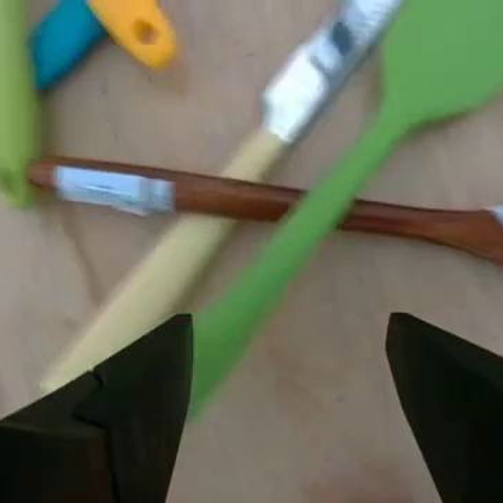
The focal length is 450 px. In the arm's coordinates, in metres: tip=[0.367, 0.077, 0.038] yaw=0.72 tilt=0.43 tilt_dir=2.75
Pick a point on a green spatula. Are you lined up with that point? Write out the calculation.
Green spatula: pixel (355, 154)
Going straight down, the gripper lands at: (300, 314)
Gap right in the picture ~ 0.017 m
Gap up in the picture ~ 0.049 m
Picture right, in the arm's axes = (cos(yaw), sin(yaw)) = (cos(0.72), sin(0.72)) = (0.752, 0.659)
Picture up, in the arm's axes = (-sin(yaw), cos(yaw)) = (-0.659, 0.752)
Move = gap right * picture right + gap up * picture up = 0.017 * (0.752, 0.659) + 0.049 * (-0.659, 0.752) = (-0.020, 0.048) m
Goal = tip + move = (0.367, 0.077) + (-0.020, 0.048) = (0.347, 0.125) m
Length of the move = sqrt((-0.020)**2 + 0.048**2) = 0.052 m
Lined up (within 0.02 m)? 0.052 >= 0.02, so no
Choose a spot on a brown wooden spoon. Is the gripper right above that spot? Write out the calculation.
Brown wooden spoon: pixel (383, 221)
Going straight down, the gripper lands at: (300, 314)
Gap right in the picture ~ 0.025 m
Gap up in the picture ~ 0.029 m
Picture right, in the arm's axes = (cos(yaw), sin(yaw)) = (cos(0.72), sin(0.72)) = (0.752, 0.659)
Picture up, in the arm's axes = (-sin(yaw), cos(yaw)) = (-0.659, 0.752)
Move = gap right * picture right + gap up * picture up = 0.025 * (0.752, 0.659) + 0.029 * (-0.659, 0.752) = (0.000, 0.038) m
Goal = tip + move = (0.367, 0.077) + (0.000, 0.038) = (0.367, 0.115) m
Length of the move = sqrt(0.000**2 + 0.038**2) = 0.038 m
Lined up (within 0.02 m)? 0.038 >= 0.02, so no
